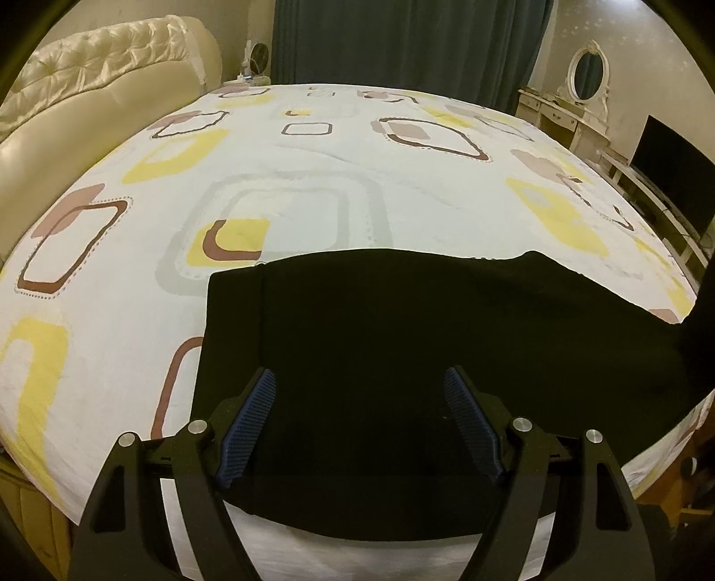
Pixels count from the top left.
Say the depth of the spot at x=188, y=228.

27 cm

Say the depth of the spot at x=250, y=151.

42 cm

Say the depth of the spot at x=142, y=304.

20 cm

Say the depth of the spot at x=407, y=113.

70 cm

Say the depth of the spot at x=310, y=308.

18 cm

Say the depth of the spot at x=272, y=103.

74 cm

